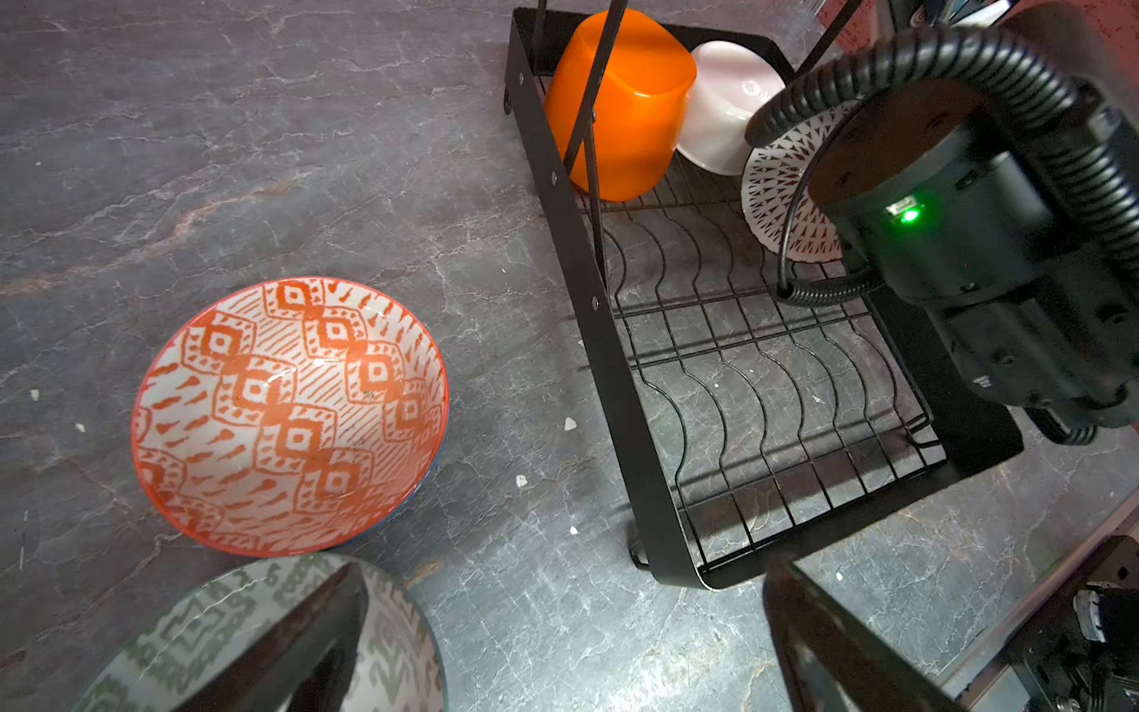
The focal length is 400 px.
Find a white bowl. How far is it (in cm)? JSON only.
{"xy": [737, 85], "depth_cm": 34.1}
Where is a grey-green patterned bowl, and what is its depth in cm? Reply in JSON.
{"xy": [187, 646], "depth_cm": 14.7}
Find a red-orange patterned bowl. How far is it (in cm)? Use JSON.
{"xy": [290, 423], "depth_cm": 21.0}
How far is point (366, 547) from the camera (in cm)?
22.1
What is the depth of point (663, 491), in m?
0.200
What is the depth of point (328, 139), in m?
0.315
